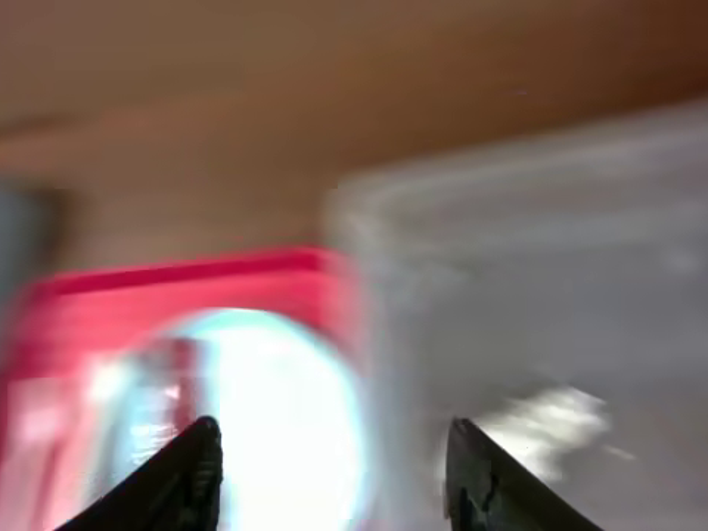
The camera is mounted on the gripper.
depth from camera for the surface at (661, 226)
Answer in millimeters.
About 296 millimeters.
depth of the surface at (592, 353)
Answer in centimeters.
That's 28.5 centimeters.
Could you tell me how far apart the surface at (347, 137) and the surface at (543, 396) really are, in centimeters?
Somewhere around 22.9 centimeters.
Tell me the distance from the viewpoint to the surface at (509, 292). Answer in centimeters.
30.6 centimeters or so.
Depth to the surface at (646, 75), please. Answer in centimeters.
33.6 centimeters, roughly.
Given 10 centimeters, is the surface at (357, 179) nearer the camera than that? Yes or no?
no
